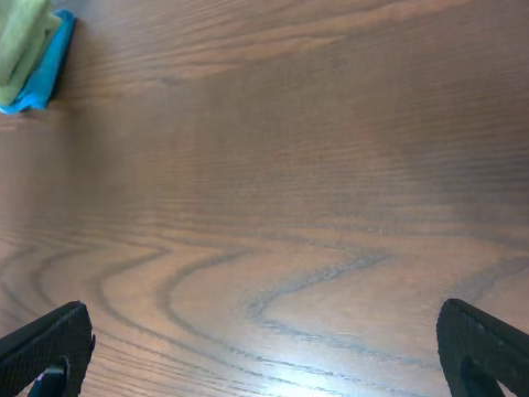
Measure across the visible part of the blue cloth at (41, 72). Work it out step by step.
Real size ≈ 15.8 cm
Edge pixels: (11, 114), (73, 28)
Apparent size = √((73 − 11)² + (114 − 28)²) = 106 px
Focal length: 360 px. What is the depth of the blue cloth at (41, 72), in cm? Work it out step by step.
Distance from the camera = focal length × real size ÷ apparent size = 360 × 15.8 ÷ 106 = 53.7 cm
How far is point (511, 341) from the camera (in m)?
0.069
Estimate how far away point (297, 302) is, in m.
0.261
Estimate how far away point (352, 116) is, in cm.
27.7
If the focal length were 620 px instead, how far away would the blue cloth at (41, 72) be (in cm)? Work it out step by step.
Distance from the camera = focal length × real size ÷ apparent size = 620 × 15.8 ÷ 106 = 92.4 cm
